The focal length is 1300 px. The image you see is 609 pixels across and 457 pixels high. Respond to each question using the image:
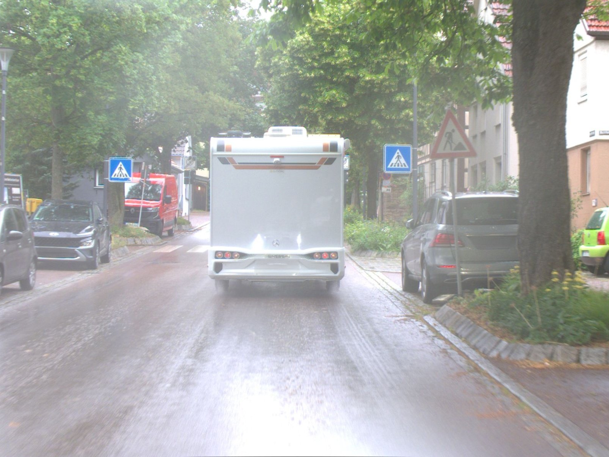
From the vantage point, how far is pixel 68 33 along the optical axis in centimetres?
3173

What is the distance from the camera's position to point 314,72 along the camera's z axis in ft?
152

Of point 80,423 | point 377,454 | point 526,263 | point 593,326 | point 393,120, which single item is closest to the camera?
point 377,454

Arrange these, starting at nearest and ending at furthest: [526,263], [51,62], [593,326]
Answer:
[593,326], [526,263], [51,62]

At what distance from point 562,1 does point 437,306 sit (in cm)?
609

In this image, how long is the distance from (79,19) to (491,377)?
73.1 feet

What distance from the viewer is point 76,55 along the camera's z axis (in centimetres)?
3285

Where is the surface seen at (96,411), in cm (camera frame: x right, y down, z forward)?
(-154, 135, 965)

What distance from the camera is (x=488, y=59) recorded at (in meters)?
20.9

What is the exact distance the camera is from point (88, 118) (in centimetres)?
3565

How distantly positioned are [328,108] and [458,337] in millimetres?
31555

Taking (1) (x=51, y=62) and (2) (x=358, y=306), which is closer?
(2) (x=358, y=306)

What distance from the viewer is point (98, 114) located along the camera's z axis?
34380 millimetres

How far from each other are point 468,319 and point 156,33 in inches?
761

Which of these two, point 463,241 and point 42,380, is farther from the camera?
point 463,241

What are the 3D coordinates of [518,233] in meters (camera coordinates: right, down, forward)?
(3.20, 0.07, 19.56)

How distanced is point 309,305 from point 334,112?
85.8 ft

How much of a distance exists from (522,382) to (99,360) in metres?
4.20

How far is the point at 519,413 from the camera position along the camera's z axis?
991cm

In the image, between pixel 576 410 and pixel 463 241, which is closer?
pixel 576 410

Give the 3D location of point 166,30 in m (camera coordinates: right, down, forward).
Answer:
(-3.51, -5.01, 33.12)

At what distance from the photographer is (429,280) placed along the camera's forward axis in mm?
19848

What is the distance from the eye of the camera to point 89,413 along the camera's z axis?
31.6 ft
